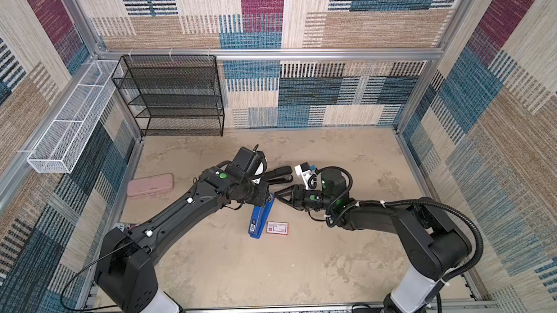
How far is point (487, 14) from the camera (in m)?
0.799
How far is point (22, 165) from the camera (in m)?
0.620
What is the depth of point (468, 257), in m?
0.890
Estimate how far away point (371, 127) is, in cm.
129.3
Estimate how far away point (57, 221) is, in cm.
76.4
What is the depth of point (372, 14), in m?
0.895
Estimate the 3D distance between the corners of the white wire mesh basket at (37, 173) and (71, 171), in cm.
7.5
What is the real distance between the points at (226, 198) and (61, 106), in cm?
55.4
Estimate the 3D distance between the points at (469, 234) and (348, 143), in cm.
53.3
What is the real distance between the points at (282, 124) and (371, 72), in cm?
42.8
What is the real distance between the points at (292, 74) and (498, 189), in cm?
75.2
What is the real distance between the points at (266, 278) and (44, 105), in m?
0.793
